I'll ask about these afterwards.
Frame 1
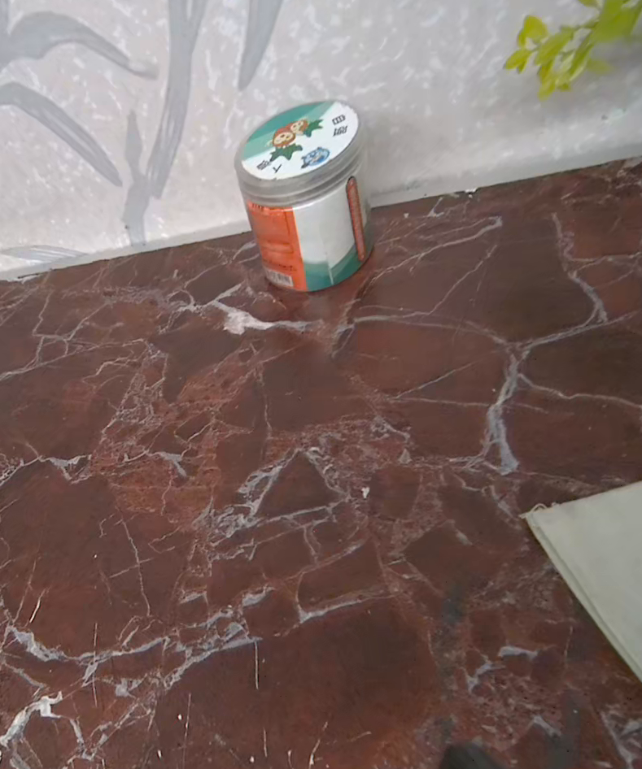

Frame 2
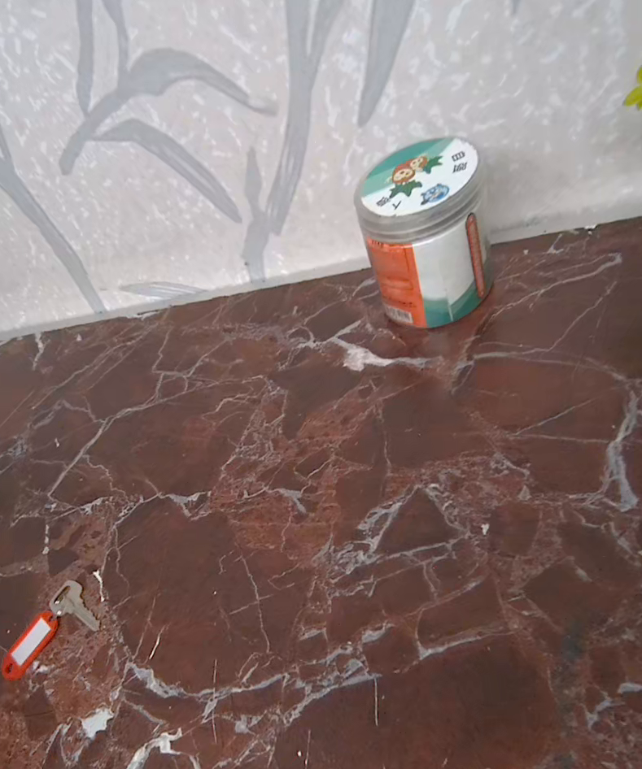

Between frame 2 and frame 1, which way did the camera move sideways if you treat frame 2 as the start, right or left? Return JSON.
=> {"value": "right"}
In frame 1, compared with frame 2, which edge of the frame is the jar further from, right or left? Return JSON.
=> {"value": "right"}
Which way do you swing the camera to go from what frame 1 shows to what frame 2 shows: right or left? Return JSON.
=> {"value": "left"}
